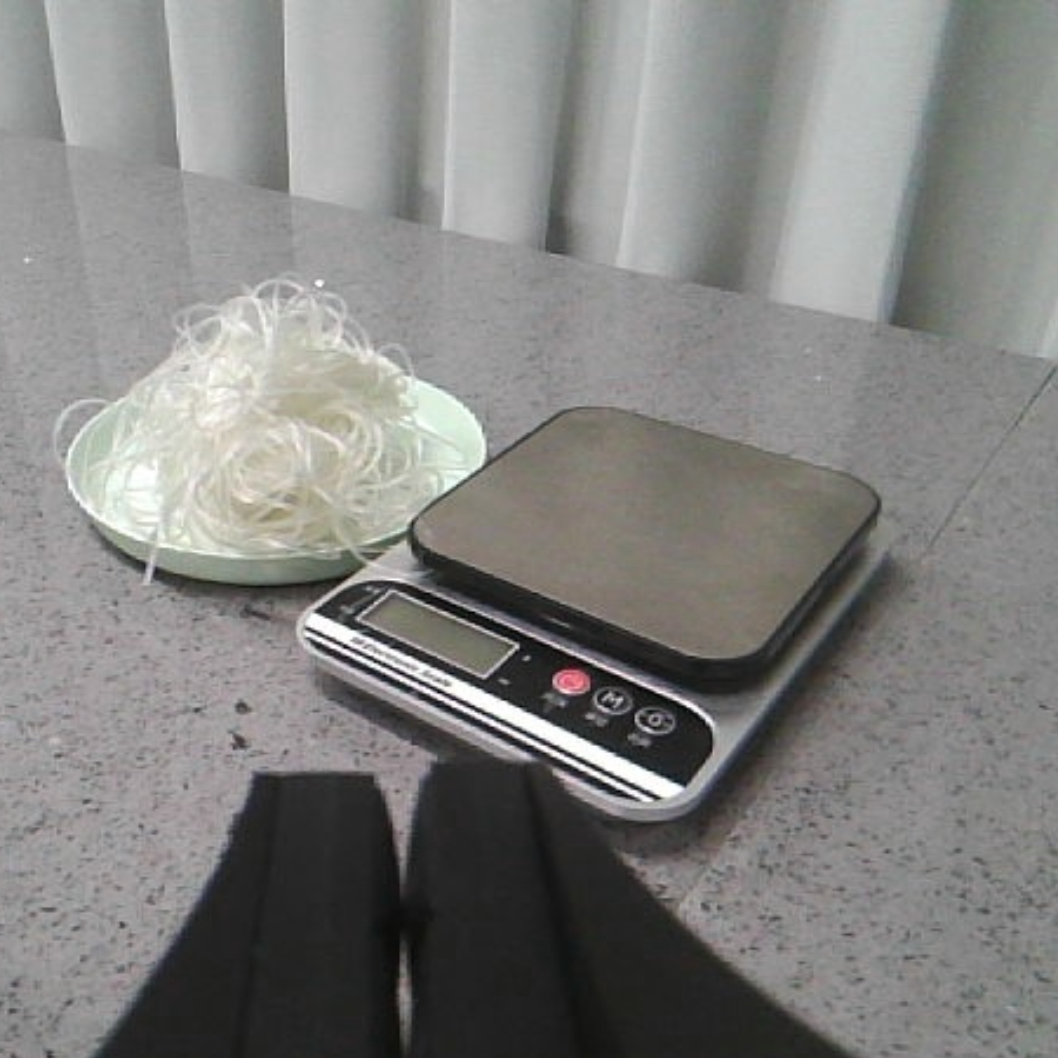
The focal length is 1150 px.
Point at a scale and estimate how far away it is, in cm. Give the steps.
Pixel: (612, 600)
Endpoints: (441, 499), (795, 679)
Size in the image = √((795 - 441)² + (679 - 499)²) = 397 px
Actual size ≈ 14.2 cm
Distance = focal length · actual size / size in the image = 1150 · 14.2 / 397 = 41.1 cm
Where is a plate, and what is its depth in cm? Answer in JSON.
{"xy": [128, 518], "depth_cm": 48.3}
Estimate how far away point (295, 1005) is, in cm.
7.5
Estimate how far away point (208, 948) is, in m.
0.081
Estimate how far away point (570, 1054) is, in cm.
7.3
